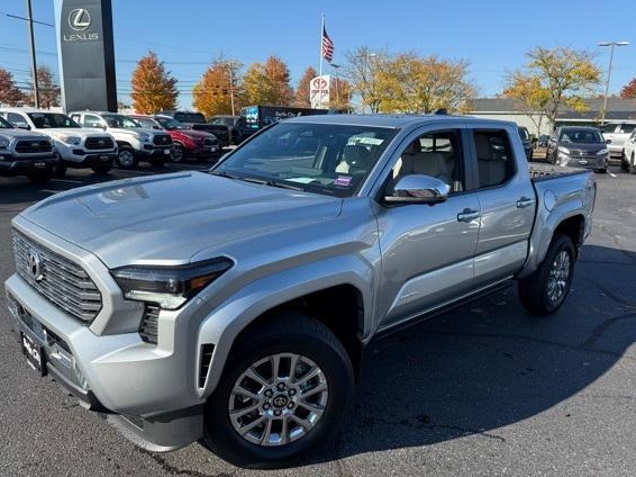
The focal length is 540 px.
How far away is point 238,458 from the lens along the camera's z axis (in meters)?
2.65

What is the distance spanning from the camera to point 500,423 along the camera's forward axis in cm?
323

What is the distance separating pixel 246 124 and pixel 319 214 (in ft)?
94.0

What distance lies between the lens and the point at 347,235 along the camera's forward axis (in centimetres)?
286

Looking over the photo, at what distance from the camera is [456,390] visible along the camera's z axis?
3.61 metres

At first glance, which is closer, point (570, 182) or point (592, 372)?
point (592, 372)

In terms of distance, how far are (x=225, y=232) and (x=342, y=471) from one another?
1.36 metres

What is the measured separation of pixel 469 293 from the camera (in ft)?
13.0

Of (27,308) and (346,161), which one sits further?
(346,161)

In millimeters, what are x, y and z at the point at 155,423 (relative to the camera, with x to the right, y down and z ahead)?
(-710, 809, 2390)

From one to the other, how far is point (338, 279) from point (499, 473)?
1.30m

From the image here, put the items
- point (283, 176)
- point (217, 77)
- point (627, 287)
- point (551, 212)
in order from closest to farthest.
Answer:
1. point (283, 176)
2. point (551, 212)
3. point (627, 287)
4. point (217, 77)

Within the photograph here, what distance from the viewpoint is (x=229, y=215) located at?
2.72 meters

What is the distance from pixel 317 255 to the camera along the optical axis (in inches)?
107

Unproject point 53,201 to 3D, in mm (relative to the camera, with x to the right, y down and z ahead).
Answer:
(-1540, -213, 3210)

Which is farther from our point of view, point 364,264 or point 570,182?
point 570,182

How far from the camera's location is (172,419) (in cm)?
239

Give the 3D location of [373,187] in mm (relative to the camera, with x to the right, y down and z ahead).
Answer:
(321, -295, 3123)

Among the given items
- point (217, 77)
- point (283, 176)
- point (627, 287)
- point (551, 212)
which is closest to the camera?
point (283, 176)

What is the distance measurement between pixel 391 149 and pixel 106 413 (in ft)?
6.99

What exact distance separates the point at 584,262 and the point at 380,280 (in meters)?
5.20

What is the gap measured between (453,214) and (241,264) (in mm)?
1722

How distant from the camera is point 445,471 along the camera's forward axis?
277 cm
